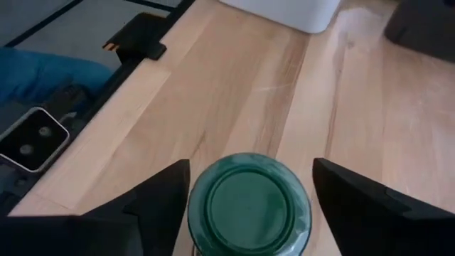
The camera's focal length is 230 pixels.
What distance lies between the green-lidded spice jar @ (250, 210) and the tips of the gripper in centimeters? Format: JSON
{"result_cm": 2.8}
